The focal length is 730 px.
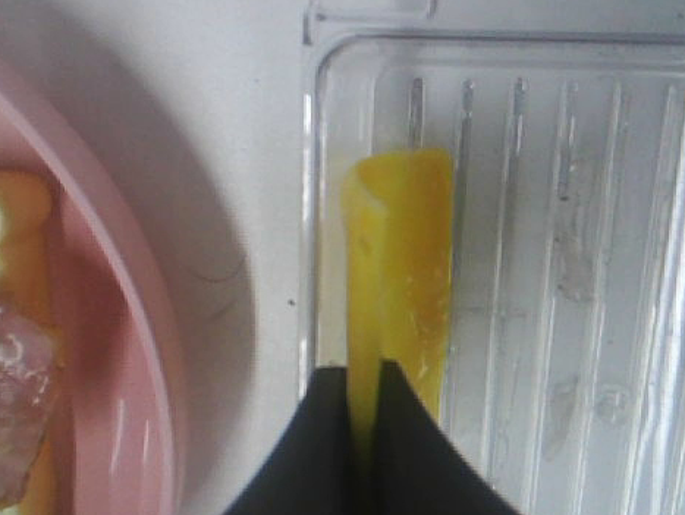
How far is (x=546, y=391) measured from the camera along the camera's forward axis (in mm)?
181

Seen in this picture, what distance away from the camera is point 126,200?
18.0 cm

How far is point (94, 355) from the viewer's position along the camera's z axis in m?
0.192

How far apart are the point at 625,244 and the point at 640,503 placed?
6.5 centimetres

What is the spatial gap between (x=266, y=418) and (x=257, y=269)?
0.135 ft

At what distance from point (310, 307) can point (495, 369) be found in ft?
0.159

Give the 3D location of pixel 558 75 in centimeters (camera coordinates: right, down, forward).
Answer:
(4.9, -4.1, 16.5)

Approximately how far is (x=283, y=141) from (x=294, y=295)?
0.128 ft

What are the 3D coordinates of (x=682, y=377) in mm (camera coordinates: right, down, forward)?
(80, 28, 175)

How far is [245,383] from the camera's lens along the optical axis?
0.194m

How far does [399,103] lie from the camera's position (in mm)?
169

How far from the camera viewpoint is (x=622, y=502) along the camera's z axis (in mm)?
185

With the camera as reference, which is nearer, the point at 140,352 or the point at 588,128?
the point at 588,128

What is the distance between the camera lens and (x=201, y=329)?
19.0cm

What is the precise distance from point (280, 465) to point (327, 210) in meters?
0.096

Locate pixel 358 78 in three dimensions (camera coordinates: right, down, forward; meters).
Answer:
(0.004, -0.041, 0.167)

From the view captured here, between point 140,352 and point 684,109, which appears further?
point 140,352

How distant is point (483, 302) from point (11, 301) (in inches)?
4.28

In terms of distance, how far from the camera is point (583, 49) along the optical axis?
0.164 metres

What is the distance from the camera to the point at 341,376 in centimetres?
11.3
